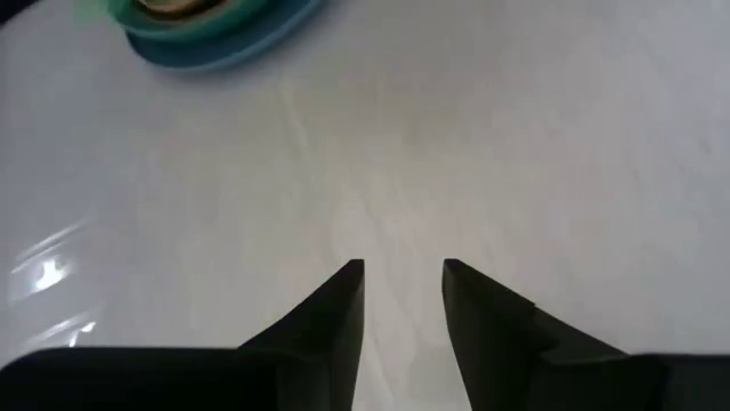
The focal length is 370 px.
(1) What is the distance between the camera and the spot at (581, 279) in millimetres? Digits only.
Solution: 191
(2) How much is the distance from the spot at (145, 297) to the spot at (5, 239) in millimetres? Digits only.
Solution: 198
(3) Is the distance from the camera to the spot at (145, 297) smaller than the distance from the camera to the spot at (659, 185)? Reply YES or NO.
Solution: NO
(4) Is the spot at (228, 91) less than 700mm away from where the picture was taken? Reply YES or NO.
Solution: YES
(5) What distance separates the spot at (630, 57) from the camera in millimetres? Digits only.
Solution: 217
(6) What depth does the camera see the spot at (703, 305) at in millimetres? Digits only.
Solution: 172
